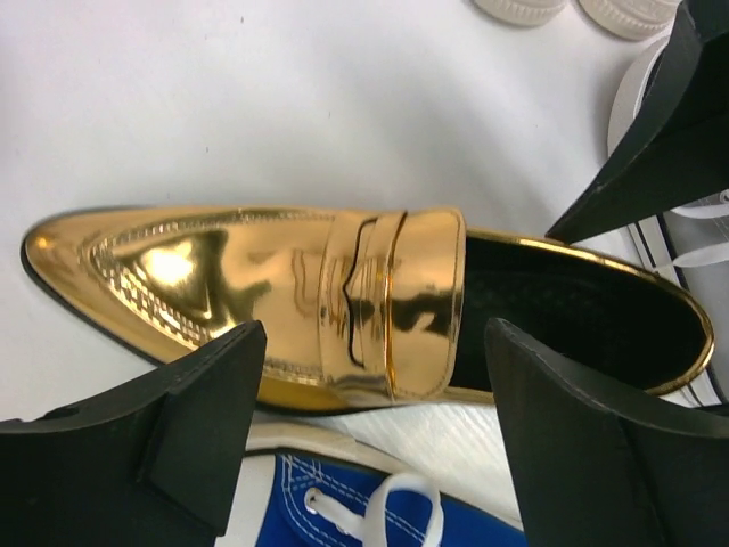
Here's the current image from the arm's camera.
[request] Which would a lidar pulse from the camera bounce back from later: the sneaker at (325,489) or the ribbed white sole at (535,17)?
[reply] the ribbed white sole
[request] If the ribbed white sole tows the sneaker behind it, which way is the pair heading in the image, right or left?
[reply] right
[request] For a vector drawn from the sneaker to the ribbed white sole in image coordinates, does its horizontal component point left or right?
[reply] right
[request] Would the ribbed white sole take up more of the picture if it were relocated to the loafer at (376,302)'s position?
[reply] yes
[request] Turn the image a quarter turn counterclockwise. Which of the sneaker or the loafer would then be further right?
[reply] the sneaker
